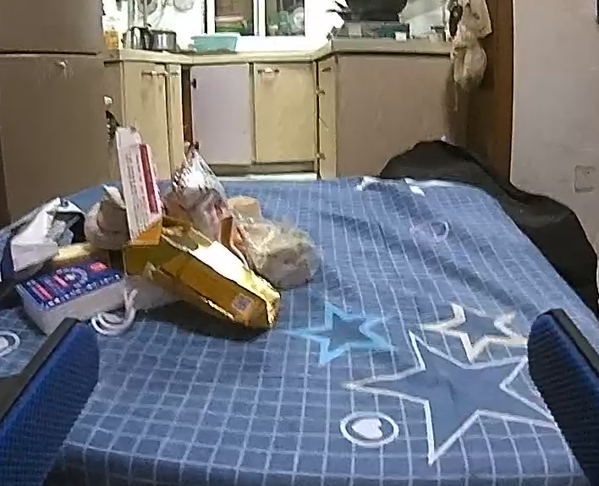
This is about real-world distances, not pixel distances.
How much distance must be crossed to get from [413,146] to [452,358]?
5.657ft

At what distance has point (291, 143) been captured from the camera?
11.397 feet

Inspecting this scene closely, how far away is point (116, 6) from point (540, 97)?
291.8 centimetres

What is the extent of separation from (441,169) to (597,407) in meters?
1.642

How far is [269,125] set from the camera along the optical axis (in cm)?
343.8

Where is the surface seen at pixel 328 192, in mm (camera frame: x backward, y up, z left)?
(-683, 67, -38)

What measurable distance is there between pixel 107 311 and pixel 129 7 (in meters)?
3.683

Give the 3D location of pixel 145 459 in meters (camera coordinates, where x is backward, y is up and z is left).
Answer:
(-0.230, -0.107, 0.074)

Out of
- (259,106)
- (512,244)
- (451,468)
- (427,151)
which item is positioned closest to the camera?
(451,468)

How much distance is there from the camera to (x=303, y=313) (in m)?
0.379

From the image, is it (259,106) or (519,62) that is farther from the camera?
(259,106)

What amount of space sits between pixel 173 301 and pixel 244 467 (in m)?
0.185

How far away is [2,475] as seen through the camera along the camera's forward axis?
0.071m

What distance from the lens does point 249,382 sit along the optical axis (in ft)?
0.983

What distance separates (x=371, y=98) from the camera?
188.5cm

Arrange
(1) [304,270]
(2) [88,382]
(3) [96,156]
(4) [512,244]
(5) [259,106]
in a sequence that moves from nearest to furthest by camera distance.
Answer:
1. (2) [88,382]
2. (1) [304,270]
3. (4) [512,244]
4. (3) [96,156]
5. (5) [259,106]

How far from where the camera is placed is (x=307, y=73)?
3323mm

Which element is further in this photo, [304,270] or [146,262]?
[304,270]

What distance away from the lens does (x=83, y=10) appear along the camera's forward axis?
128.3 cm

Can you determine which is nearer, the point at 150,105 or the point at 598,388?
the point at 598,388

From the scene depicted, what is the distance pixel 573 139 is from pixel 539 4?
19.52 inches

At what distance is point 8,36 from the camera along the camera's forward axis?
37.60 inches

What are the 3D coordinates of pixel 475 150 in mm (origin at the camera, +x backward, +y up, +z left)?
(-1844, 339, -657)
